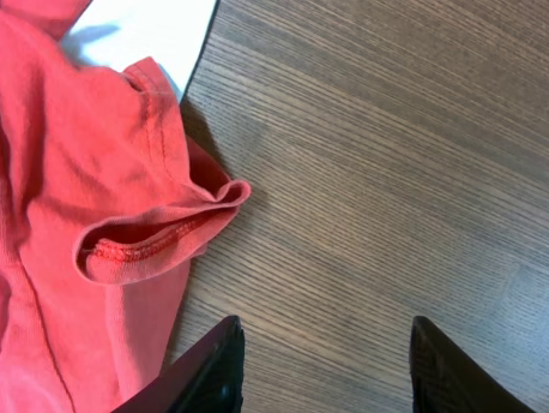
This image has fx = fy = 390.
Input: Need the left-right offset of the red shirt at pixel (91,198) wrt the fingertips.
Output: left: 11.0 cm
Input: How far is it, along the gripper's heading, from the fingertips to the red shirt?
Output: 9.0 cm
